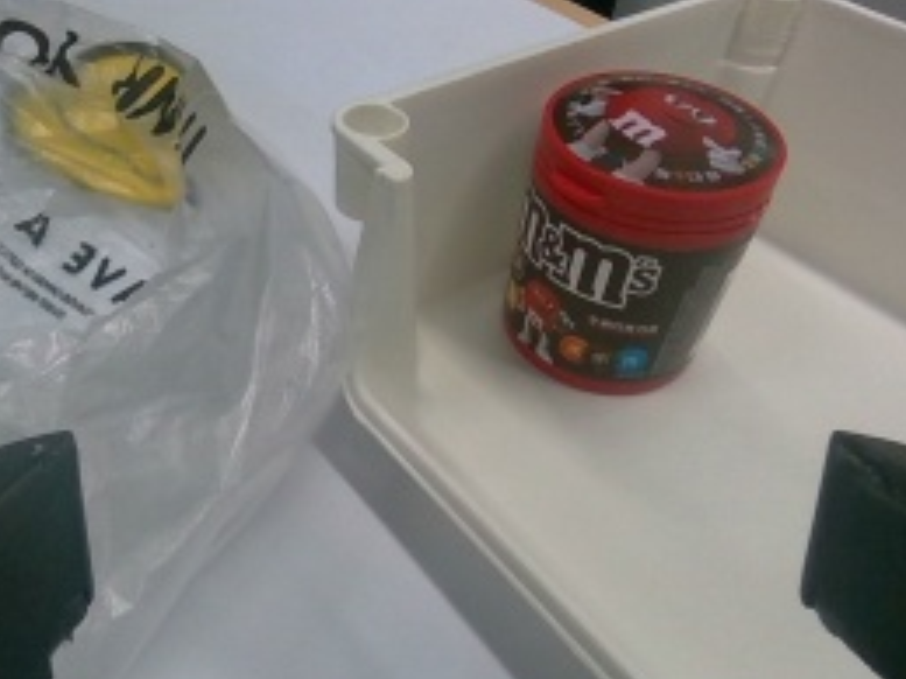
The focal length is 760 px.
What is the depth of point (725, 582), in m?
0.198
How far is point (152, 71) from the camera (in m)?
0.311
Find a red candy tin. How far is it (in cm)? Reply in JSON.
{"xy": [655, 169], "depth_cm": 18.7}
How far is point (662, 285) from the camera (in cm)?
20.2
